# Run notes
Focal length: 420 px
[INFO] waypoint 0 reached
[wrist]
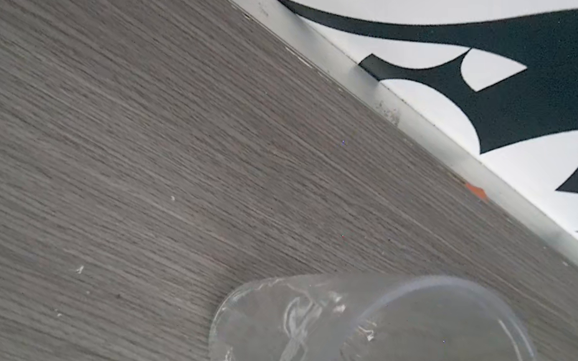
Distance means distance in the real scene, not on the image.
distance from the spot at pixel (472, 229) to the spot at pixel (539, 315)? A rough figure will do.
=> approximately 93 mm
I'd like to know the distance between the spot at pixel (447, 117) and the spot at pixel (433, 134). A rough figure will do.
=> approximately 19 mm
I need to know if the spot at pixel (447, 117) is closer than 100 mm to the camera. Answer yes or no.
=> no
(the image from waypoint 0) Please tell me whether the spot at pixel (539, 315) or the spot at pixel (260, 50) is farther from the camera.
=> the spot at pixel (539, 315)
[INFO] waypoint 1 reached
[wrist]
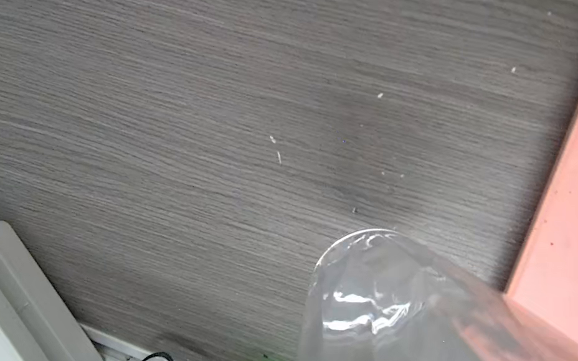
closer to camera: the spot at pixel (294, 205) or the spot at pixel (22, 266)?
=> the spot at pixel (294, 205)
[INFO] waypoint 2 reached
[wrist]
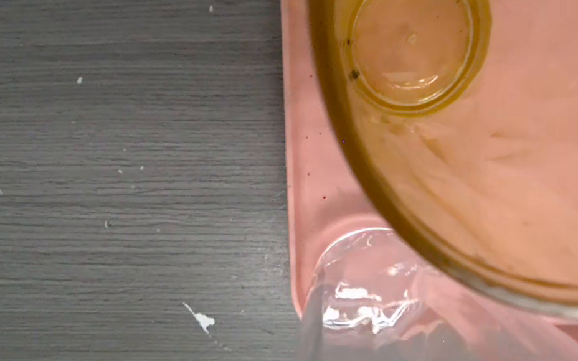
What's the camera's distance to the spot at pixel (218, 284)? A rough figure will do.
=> approximately 215 mm
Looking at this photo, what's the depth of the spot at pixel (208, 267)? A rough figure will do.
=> approximately 213 mm
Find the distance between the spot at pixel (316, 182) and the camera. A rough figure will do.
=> approximately 199 mm
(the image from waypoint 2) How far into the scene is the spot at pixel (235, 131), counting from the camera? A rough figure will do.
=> approximately 197 mm
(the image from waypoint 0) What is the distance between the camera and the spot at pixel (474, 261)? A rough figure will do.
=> approximately 306 mm
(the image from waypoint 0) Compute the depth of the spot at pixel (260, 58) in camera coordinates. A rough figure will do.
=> approximately 255 mm
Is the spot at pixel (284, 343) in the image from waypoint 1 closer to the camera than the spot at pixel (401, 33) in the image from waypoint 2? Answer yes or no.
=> no
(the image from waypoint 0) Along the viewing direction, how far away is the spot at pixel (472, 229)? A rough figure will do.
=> approximately 308 mm
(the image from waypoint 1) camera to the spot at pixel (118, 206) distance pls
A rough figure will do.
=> approximately 299 mm
